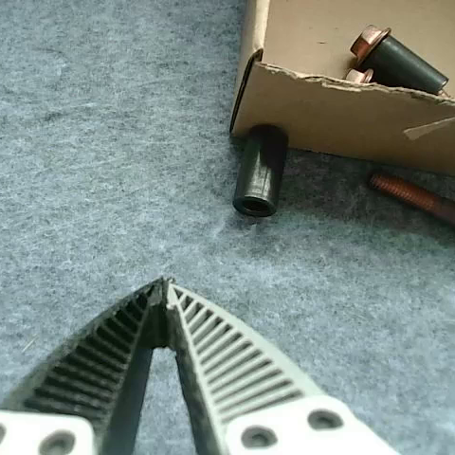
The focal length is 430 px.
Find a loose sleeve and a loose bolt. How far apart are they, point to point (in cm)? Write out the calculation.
Loose sleeve: at (260, 172), depth ≈ 16.9 cm
Loose bolt: at (428, 201), depth ≈ 17.7 cm
Gap across the image ≈ 7.2 cm
Depth gap = 17.7 - 16.9 = 0.8 cm
Total distance = √(gap across the image² + depth gap²) = √(7.2² + 0.8²) = 7.2 cm
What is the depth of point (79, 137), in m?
0.187
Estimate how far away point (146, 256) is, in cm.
16.9
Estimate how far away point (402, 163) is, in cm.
18.9
